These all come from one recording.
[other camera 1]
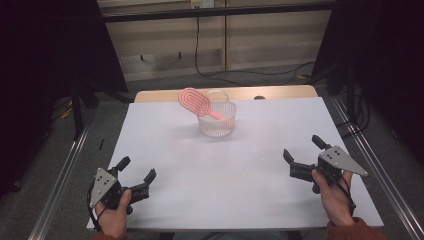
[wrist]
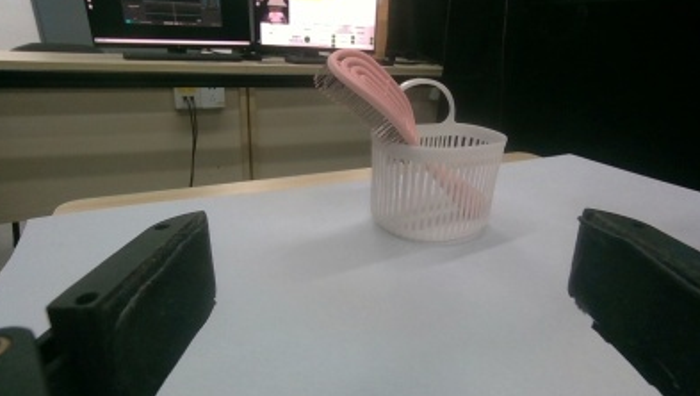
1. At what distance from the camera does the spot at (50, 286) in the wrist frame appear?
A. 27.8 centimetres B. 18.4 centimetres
A.
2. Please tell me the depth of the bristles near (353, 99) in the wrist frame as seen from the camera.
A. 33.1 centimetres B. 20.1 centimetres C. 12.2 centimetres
A.
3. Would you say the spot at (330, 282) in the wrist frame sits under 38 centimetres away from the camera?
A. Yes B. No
A.
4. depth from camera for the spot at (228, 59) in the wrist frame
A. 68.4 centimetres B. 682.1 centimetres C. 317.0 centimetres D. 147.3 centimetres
D.
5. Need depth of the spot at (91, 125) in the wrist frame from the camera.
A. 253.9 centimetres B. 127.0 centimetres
B.
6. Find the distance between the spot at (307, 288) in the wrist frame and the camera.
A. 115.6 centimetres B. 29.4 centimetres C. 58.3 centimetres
B.
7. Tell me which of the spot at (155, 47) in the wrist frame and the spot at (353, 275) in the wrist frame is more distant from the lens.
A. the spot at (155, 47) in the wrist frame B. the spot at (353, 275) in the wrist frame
A.
